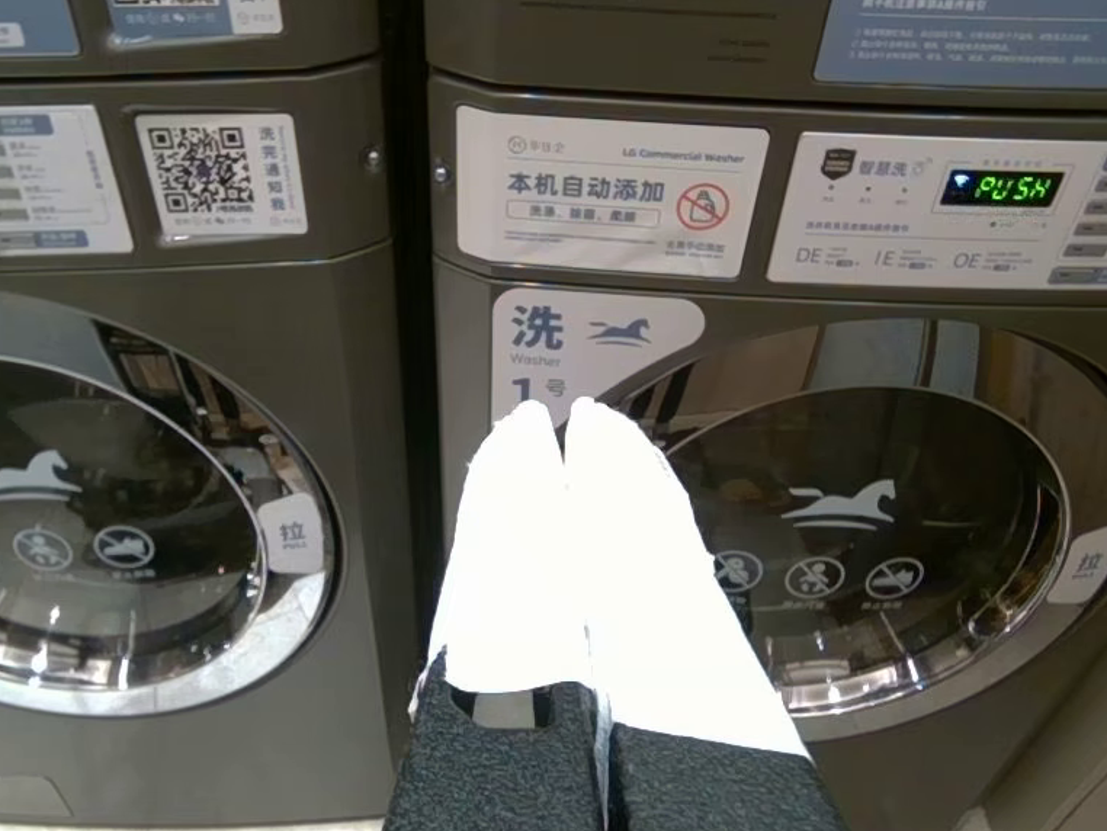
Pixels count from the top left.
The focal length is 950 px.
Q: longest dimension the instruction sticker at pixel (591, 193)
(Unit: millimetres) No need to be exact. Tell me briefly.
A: It's 192 mm long.
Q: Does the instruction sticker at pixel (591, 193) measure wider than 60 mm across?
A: Yes.
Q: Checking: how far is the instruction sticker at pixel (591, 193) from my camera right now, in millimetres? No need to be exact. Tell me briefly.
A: 618 mm from the camera.
